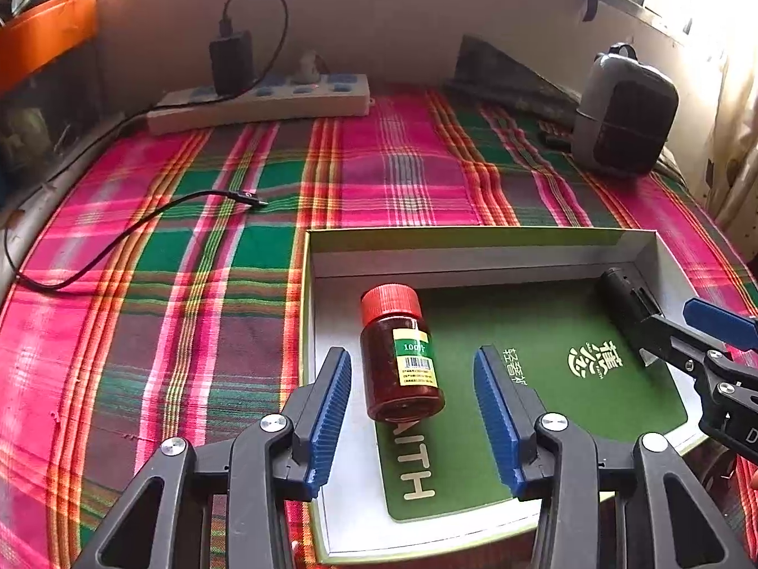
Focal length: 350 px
Question: If the gripper always grabs whichever remaining object is closest to the camera, would it grab the red-capped bottle at (396, 345) earlier than the white power strip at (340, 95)? Answer in JSON.
Answer: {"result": "yes"}

Question: For the part of the plaid cloth at (177, 337) to be kept by the crop, which half of the frame should be trimmed off, left or right? Answer in JSON.
Answer: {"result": "right"}

